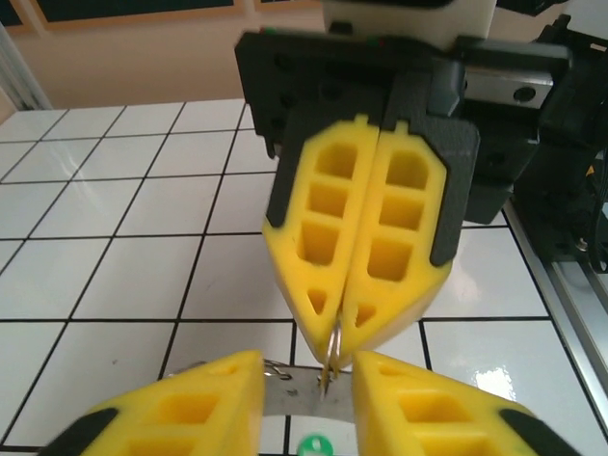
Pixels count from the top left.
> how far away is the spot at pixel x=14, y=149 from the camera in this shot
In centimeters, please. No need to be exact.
Maybe 55 cm.
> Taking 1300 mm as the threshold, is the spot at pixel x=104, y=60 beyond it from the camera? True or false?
False.
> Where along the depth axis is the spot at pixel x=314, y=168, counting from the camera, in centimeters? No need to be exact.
It's roughly 10 cm from the lens.
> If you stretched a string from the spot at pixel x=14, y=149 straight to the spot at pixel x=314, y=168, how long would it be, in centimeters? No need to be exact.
Best guess: 62 cm.
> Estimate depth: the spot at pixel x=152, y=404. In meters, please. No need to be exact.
It's roughly 0.07 m from the lens.
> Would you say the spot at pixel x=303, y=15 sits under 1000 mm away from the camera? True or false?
True.
